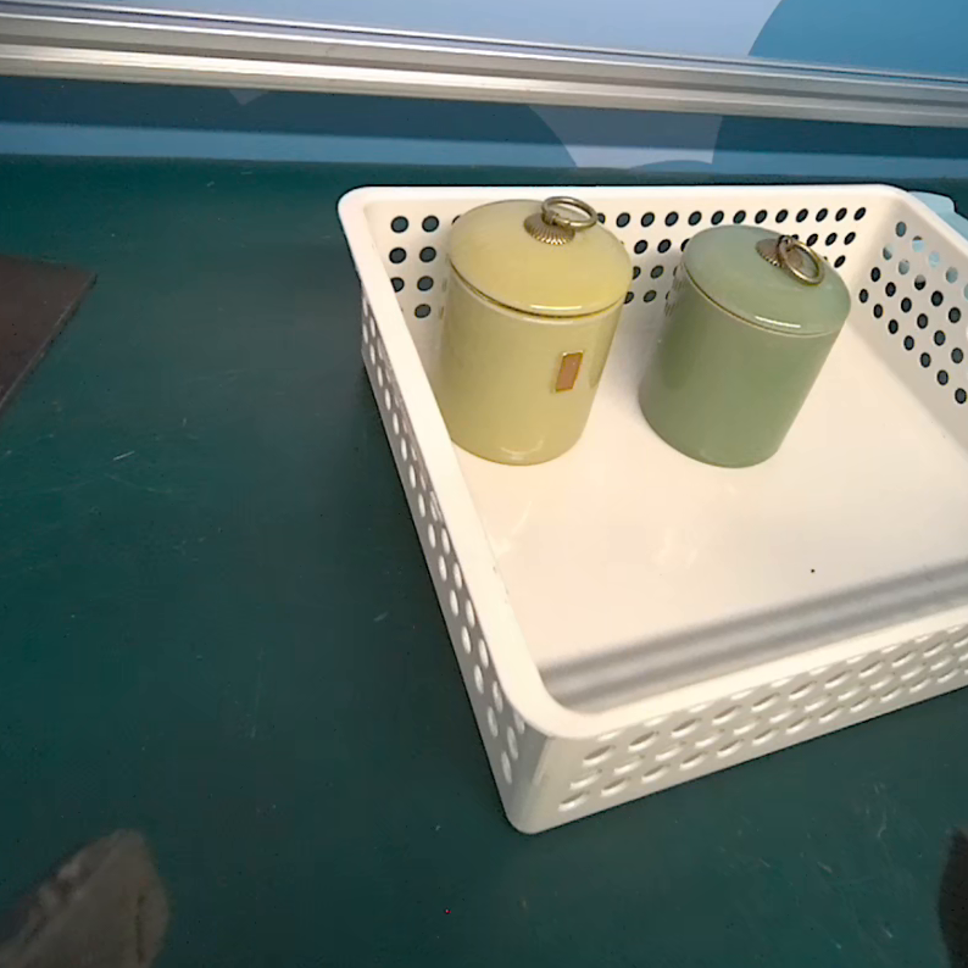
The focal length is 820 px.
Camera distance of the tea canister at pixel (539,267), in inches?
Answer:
Roughly 12.8 in
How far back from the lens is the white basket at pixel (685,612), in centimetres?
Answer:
Roughly 32.9 cm
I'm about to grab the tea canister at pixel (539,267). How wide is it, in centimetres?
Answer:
Roughly 7.0 cm
